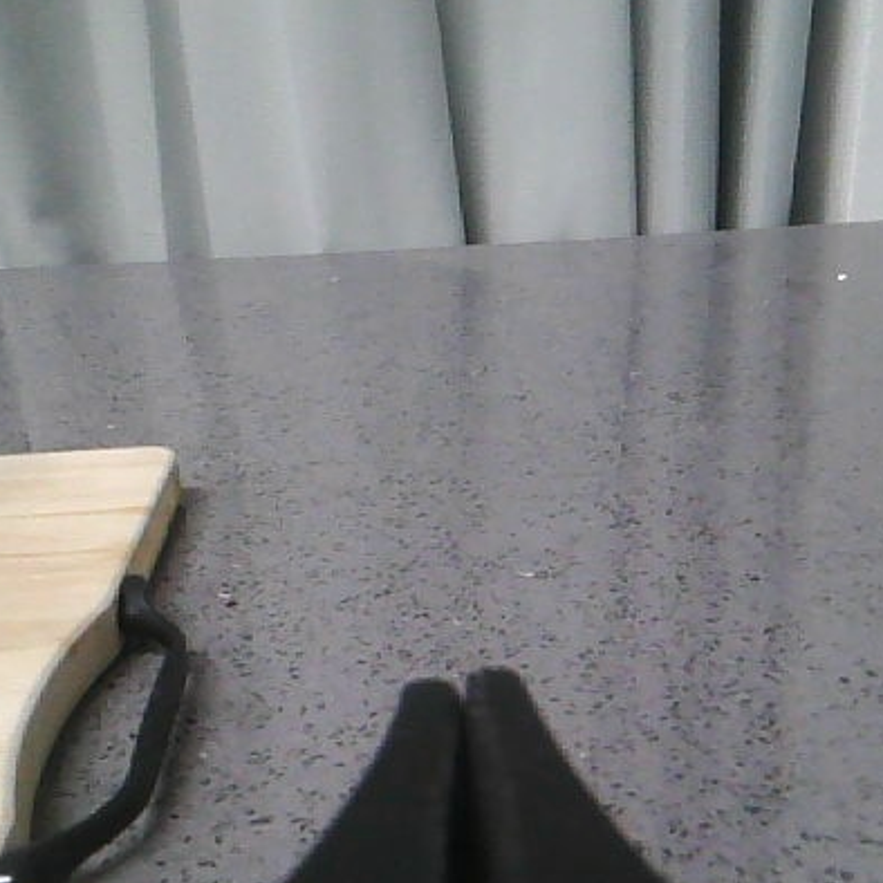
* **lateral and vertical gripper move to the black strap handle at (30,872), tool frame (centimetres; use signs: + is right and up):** (-8.0, -6.9)
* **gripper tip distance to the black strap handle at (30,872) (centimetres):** 12.3
